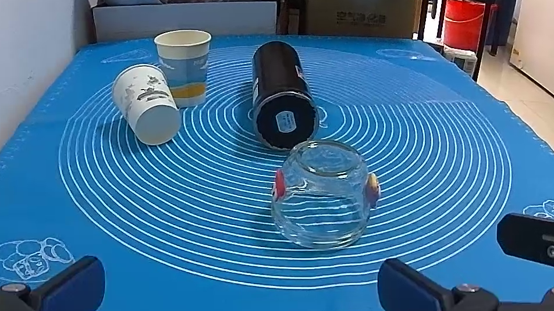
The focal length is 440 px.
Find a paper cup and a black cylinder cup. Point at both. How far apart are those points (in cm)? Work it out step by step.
Paper cup: at (143, 97), depth ≈ 43.3 cm
Black cylinder cup: at (286, 118), depth ≈ 42.6 cm
Difference in the image plane ≈ 14.6 cm
Depth difference = 43.3 - 42.6 = 0.7 cm
Straight-line distance = sqrt(difference in the image plane^2 + depth difference^2) = sqrt(14.6^2 + 0.7^2) = 14.6 cm
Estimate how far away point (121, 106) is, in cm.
45.0
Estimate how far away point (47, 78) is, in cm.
61.7
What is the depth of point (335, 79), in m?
0.615
